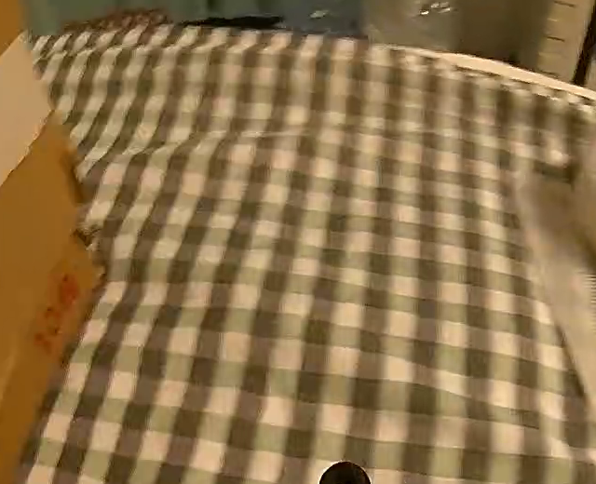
[request] What's the depth to the spot at pixel <205, 431>?
A. 175mm B. 114mm
[reply] A. 175mm
[request] Report the depth value at the spot at pixel <145, 329>.
A. 203mm B. 114mm
[reply] A. 203mm
[request] please estimate depth for the spot at pixel <76, 321>
A. 76mm B. 202mm C. 47mm D. 124mm
[reply] B. 202mm
[request] Q: distance between the spot at pixel <76, 321> and the spot at pixel <416, 18>?
A. 1269mm B. 312mm C. 630mm D. 155mm
[reply] A. 1269mm
[request] Depth of the spot at pixel <386, 343> from the viewer?
A. 194mm B. 337mm
[reply] A. 194mm
